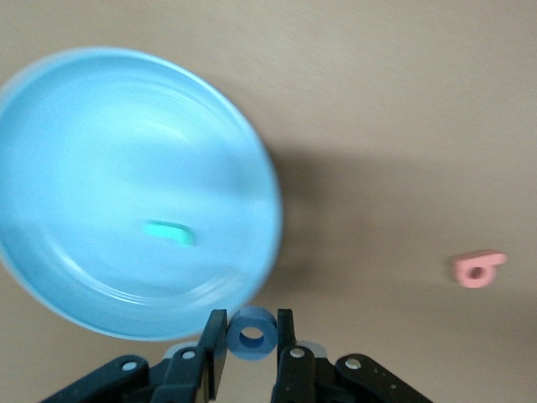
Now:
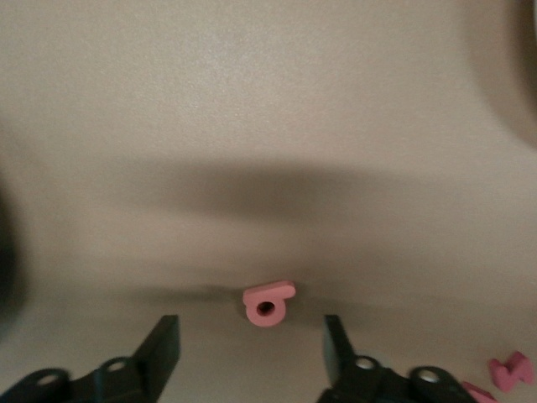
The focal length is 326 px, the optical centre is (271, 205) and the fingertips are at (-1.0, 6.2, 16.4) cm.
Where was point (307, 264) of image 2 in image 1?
[515, 236]
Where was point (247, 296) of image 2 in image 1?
[458, 262]
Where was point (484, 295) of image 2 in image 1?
out of view
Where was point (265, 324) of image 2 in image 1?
[475, 286]
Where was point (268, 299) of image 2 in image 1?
[478, 265]
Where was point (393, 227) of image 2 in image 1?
out of view
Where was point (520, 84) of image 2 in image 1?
out of view
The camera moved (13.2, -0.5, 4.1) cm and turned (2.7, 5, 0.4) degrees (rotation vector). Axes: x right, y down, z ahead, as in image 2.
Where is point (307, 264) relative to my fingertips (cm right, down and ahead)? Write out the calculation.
Match in image 1: (515, 236)
Lens distortion: small
With the camera's turn undone = (515, 236) rotated by (-2.7, -5, -0.4) degrees = (475, 248)
Disparity in x = 475 - 307 = 168 px
Pixels from centre = 475 - 271 = 204 px
Depth = (focal length · move right - pixels from centre · move ahead) / disparity = (326 · 13.2 - 204 · 4.1) / 168 = (4303.2 - 836.4) / 168 = 3466.8 / 168 = 20.6 cm
Right of the camera = (x - centre x) · depth / focal length = (307 - 271) · 20.6 / 326 = 2.3 cm
Down from the camera = (y - centre y) · depth / focal length = (264 - 205) · 20.6 / 326 = 3.7 cm
From the fingertips = (right, down, depth) - fingertips = (2.3, 3.7, 20.6) - (-1.0, 6.2, 16.4) = (3.3, -2.5, 4.2) cm
Between the fingers? no
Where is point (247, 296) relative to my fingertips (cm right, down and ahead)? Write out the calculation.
Match in image 1: (458, 262)
Lens distortion: small
With the camera's turn undone = (458, 262) rotated by (-2.7, -5, -0.4) degrees = (424, 274)
Disparity in x = 424 - 247 = 177 px
Pixels from centre = 424 - 271 = 153 px
Depth = (focal length · move right - pixels from centre · move ahead) / disparity = (326 · 13.2 - 153 · 4.1) / 177 = (4303.2 - 627.3) / 177 = 3675.9 / 177 = 20.8 cm
Right of the camera = (x - centre x) · depth / focal length = (247 - 271) · 20.8 / 326 = -1.5 cm
Down from the camera = (y - centre y) · depth / focal length = (296 - 205) · 20.8 / 326 = 5.8 cm
From the fingertips = (right, down, depth) - fingertips = (-1.5, 5.8, 20.8) - (-1.0, 6.2, 16.4) = (-0.5, -0.4, 4.4) cm
Between the fingers? no
